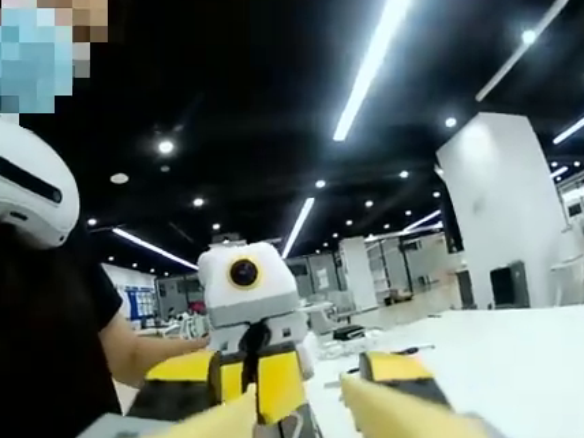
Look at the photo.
Operator: So is the surface at (289, 321) further from the camera than 0.4 metres, would you say? Answer yes or no.
Robot: No.
Operator: Report the depth value at the surface at (343, 75). Measure in m.
Robot: 2.25
Operator: How far are the surface at (341, 62) and the surface at (333, 219) from each other in m?
Robot: 3.07
Operator: Estimate the camera's range to the surface at (390, 153). Measure in m.
Robot: 3.59
Operator: How far away from the viewer does the surface at (333, 219) sit in m?
Robot: 4.86
